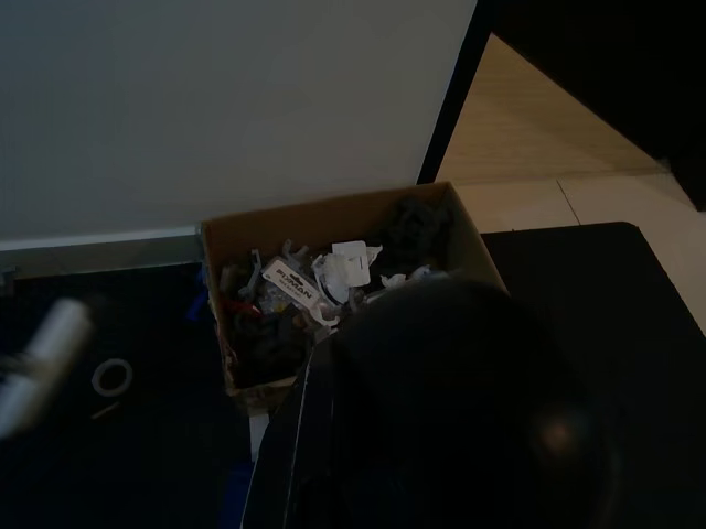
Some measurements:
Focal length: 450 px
camera depth of pixel <405, 79> (centimeters) = 52.0
camera depth of pixel <115, 196> (centimeters) = 59.4
camera depth of pixel <502, 234> (centimeters) = 83.8
